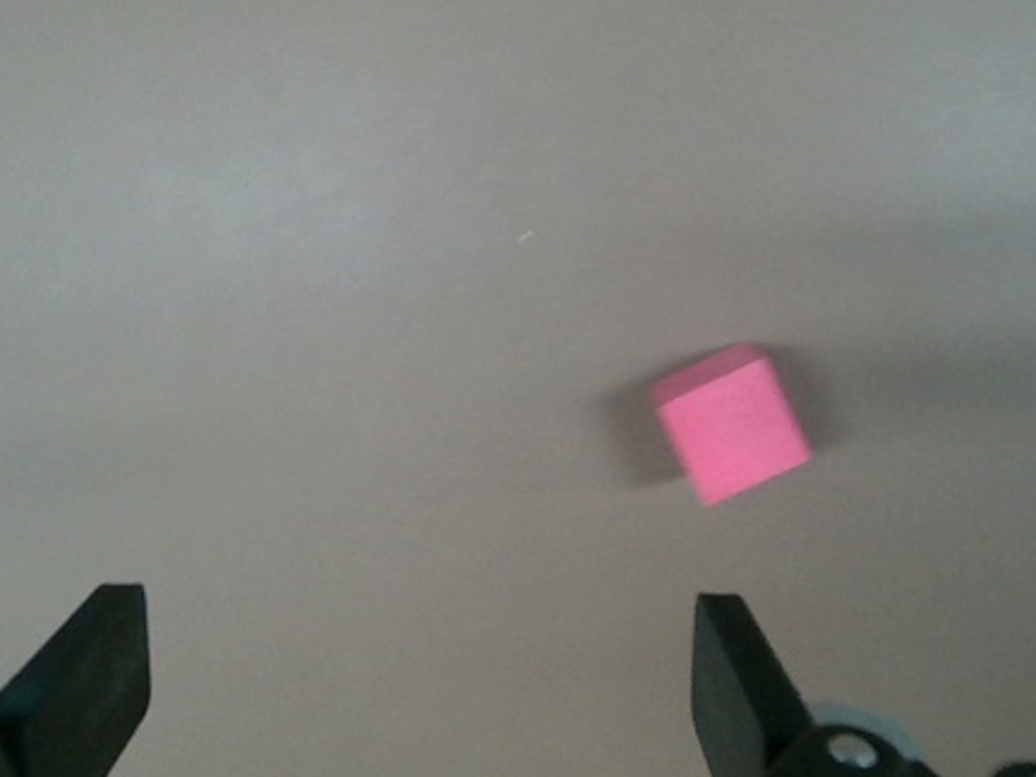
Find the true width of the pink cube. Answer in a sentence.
The pink cube is approximately 6.0 centimetres in width.
